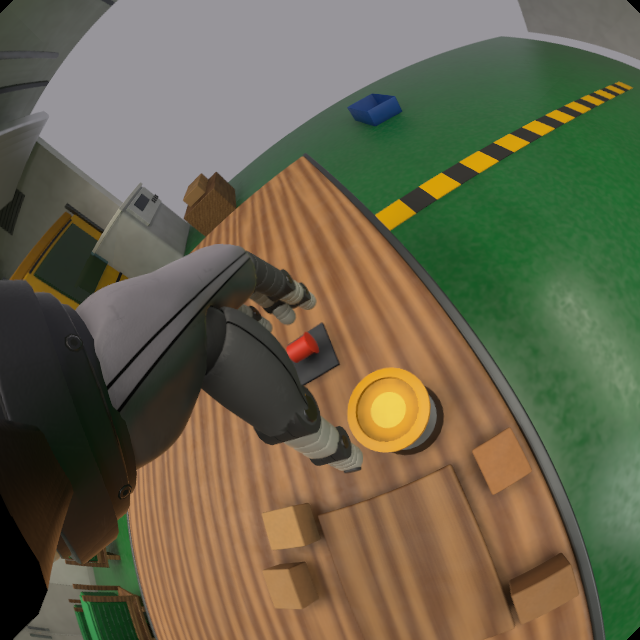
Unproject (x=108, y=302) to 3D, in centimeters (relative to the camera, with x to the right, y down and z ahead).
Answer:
(-4.8, -0.4, 4.7)

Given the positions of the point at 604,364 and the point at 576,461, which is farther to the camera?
the point at 604,364

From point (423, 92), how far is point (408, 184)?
7.039 ft

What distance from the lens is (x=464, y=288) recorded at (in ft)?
3.879

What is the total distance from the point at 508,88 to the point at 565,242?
2.430m

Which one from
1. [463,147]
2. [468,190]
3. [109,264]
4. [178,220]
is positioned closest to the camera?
[468,190]

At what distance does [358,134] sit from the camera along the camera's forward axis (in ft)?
8.309

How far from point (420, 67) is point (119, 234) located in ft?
18.383

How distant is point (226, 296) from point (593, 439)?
129.0 centimetres

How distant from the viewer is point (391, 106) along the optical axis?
2.264 metres

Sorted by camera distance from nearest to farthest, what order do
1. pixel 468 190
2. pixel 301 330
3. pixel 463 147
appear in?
pixel 301 330 < pixel 468 190 < pixel 463 147

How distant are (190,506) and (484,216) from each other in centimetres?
183.8

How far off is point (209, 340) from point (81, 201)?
5305 millimetres

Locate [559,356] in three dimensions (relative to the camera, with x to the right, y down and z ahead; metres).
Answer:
(1.005, 0.153, 0.795)

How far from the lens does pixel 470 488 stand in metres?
0.265

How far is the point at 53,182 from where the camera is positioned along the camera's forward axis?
2.399 meters

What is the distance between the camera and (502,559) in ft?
0.611

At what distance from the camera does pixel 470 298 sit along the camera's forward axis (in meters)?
1.144

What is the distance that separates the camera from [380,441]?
0.273 m

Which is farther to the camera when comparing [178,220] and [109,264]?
[178,220]

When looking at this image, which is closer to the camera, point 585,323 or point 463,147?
point 585,323

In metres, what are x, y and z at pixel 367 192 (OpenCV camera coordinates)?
(0.375, -1.006, 1.922)

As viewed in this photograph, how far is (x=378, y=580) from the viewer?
0.243 meters
